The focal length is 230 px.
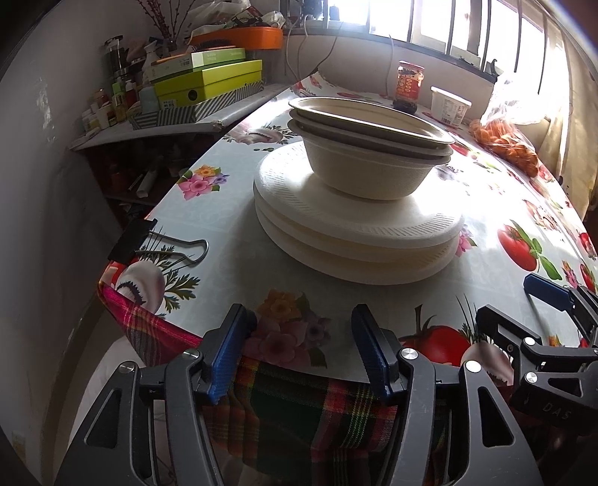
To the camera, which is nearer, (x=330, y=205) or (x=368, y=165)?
(x=368, y=165)

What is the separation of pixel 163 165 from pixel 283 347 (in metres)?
0.879

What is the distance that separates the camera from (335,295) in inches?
5.32

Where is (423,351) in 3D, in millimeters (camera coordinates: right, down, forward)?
(73, 58, 109)

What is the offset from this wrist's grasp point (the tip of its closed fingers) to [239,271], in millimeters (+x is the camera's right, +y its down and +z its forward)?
(-38, -21, 16)

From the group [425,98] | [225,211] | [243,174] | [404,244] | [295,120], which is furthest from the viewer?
[425,98]

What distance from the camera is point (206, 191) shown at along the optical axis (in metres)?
0.205

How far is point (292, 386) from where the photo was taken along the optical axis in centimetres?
10.1

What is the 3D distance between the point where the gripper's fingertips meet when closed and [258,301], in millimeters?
23

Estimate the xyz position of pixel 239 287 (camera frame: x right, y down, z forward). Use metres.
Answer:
(-0.036, 0.023, 0.138)

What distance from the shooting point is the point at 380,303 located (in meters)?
0.131

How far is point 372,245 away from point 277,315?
0.065 meters

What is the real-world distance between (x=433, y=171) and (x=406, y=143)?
180mm

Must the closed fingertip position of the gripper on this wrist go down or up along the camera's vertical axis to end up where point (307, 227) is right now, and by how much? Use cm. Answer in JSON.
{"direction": "up", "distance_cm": 4.8}

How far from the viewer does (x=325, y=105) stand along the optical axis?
183 mm

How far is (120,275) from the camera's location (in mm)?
141

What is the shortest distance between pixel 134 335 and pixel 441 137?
26.8cm

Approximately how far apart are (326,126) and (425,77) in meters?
0.751

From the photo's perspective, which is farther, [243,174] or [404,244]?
[243,174]

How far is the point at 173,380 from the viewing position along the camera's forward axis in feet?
0.199

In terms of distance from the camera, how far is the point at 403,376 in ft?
0.218

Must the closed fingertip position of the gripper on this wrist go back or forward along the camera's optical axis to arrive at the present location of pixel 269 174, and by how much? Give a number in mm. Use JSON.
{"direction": "forward", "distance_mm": 37}

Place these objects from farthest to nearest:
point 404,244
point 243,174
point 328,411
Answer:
point 243,174
point 404,244
point 328,411

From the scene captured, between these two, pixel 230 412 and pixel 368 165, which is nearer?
pixel 230 412

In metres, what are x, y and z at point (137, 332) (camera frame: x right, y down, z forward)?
(-0.108, 0.055, 0.120)

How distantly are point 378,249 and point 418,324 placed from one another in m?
0.055

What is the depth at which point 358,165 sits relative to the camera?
0.131m
